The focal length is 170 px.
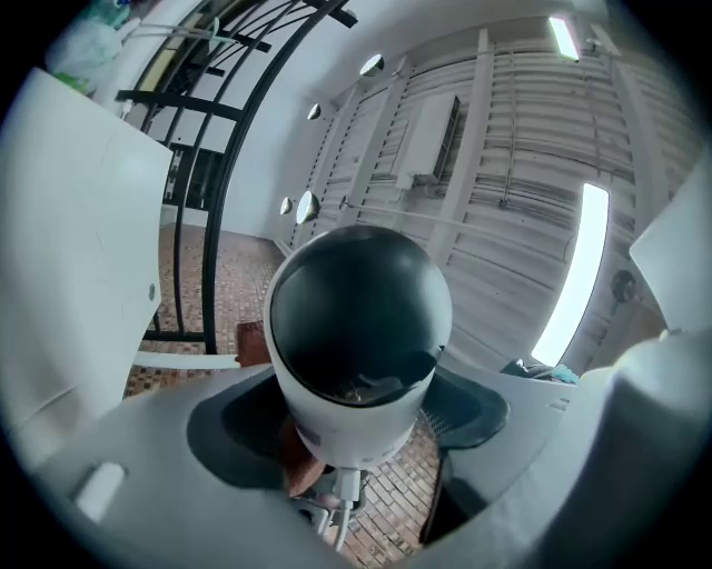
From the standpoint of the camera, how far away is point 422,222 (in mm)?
2054

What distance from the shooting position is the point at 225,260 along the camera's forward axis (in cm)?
267.2

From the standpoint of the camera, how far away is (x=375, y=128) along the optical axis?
2.47 meters

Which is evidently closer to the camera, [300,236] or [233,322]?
[233,322]

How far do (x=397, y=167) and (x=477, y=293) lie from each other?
189.9 centimetres

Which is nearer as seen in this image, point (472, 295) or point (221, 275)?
point (472, 295)

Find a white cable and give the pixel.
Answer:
(348, 485)

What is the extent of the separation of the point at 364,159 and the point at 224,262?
10.294 ft

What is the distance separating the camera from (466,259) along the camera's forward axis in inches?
63.63

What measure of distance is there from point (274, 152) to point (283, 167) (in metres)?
0.56

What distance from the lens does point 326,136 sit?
494.6 cm

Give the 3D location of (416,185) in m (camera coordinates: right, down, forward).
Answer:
(0.841, -1.300, 2.053)

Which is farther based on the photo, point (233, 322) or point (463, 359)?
point (233, 322)

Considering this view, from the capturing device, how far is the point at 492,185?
138.2cm

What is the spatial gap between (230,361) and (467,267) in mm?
2245

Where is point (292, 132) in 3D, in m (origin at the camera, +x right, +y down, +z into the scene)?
(-2.086, -4.866, 4.303)

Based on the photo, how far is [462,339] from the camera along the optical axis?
155.8 cm

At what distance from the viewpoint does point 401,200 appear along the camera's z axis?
1985 mm
